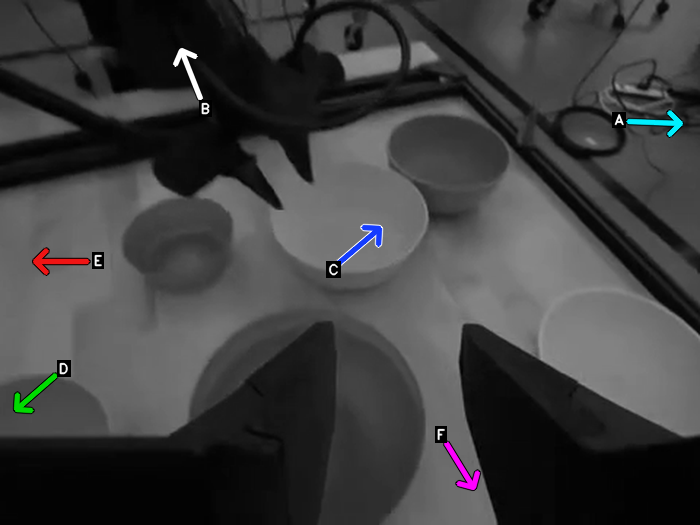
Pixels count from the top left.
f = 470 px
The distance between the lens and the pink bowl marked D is 379 mm.
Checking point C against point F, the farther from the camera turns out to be point C.
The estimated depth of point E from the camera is 543 mm.
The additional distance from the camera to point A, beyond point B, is 1746 mm.
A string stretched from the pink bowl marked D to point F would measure 380 mm.
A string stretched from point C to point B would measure 332 mm.
